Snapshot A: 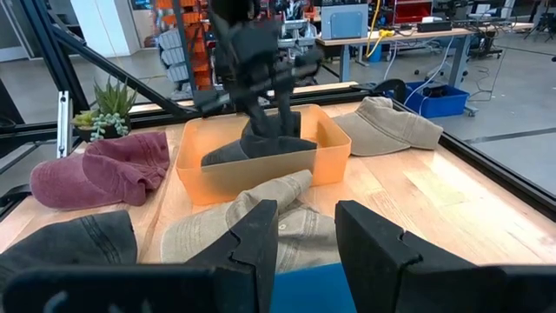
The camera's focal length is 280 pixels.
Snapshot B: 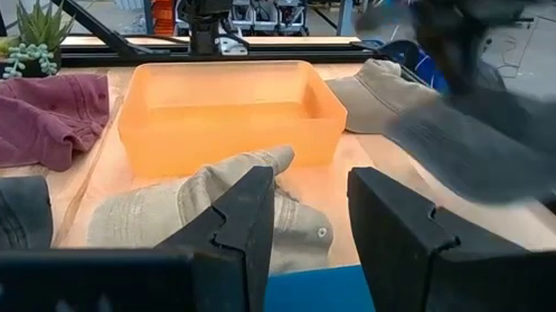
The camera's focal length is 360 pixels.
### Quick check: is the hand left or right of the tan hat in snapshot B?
right

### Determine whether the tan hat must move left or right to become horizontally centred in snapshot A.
left

